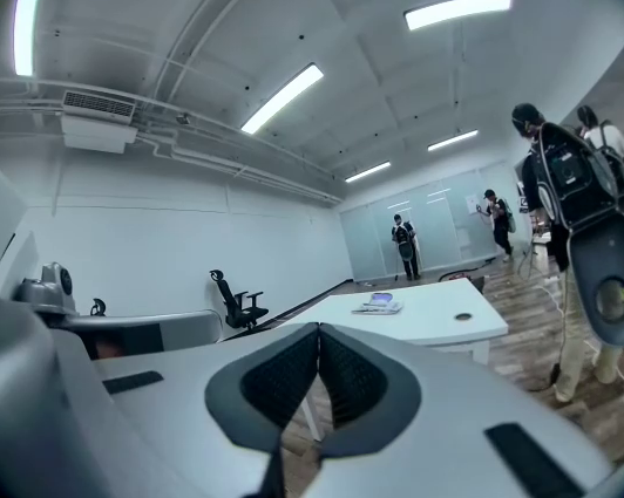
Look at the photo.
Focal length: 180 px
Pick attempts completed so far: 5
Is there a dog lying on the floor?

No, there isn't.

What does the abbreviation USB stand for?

Universal Serial Bus.

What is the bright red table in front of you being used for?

The table is white, not red, and it has a small pack or stack of something on it.

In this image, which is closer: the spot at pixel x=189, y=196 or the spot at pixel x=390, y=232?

The spot at pixel x=189, y=196

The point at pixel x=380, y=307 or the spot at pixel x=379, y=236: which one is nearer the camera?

The point at pixel x=380, y=307

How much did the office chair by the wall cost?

I can't tell from the photo.

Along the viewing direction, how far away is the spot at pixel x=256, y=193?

Approx. 11.1 feet

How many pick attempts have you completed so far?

I have completed 5 pick attempts so far.

